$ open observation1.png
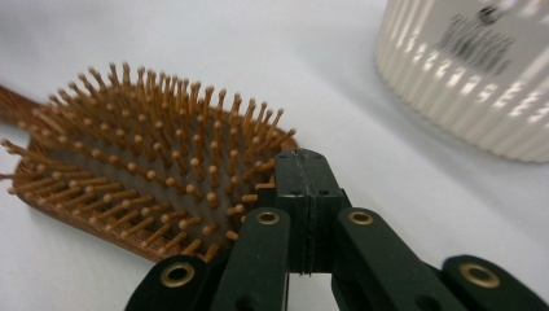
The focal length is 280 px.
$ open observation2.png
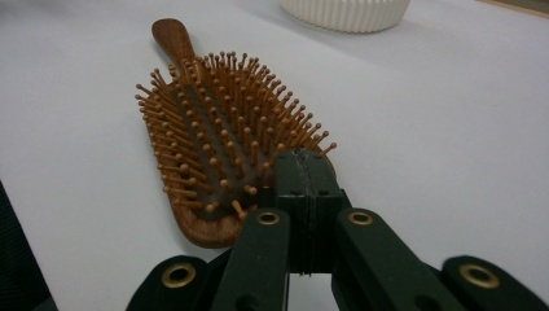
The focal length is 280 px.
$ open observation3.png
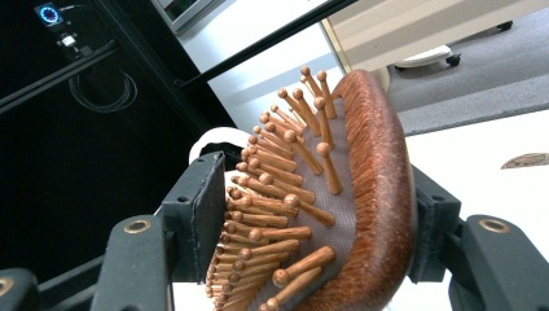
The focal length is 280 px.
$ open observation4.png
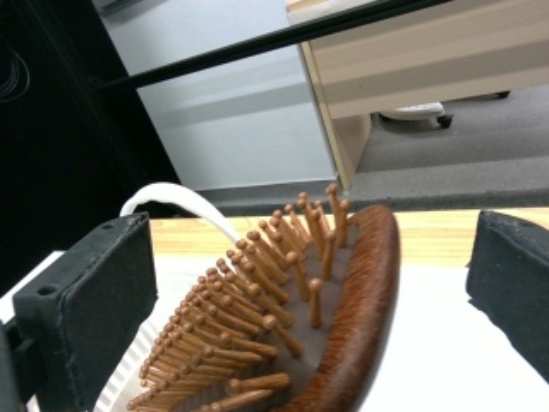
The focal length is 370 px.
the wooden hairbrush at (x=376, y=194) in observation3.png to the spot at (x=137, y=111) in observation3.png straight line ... 58.6 in
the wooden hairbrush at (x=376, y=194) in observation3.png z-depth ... 2.6 in
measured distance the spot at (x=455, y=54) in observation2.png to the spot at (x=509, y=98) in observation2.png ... 2.8 in
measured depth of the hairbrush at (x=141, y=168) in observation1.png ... 4.4 in
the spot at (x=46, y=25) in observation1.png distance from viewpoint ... 8.7 in
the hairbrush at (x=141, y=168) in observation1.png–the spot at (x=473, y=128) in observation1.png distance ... 6.6 in
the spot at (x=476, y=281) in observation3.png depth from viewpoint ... 2.5 in
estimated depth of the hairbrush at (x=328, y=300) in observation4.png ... 3.8 in
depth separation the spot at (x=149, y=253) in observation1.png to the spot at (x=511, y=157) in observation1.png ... 2.4 in
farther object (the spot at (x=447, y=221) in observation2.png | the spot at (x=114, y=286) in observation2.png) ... the spot at (x=447, y=221) in observation2.png
